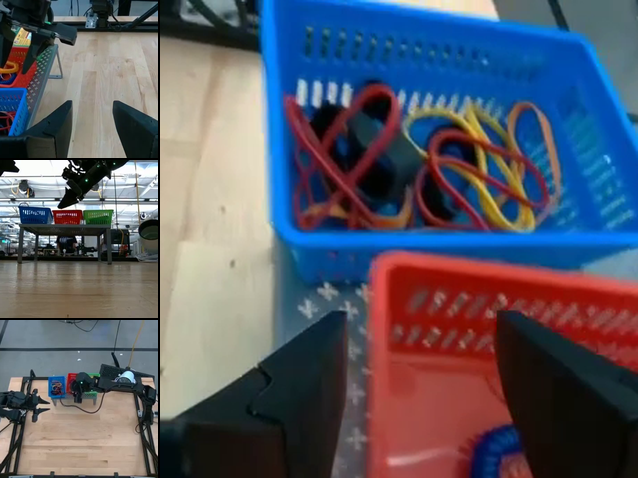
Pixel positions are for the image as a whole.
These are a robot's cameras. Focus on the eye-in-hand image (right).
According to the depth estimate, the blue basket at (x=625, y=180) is 18.7 cm from the camera.
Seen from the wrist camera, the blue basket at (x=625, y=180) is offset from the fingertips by 9.3 cm to the right.
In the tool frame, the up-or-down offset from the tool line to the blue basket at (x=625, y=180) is 1.8 cm up.
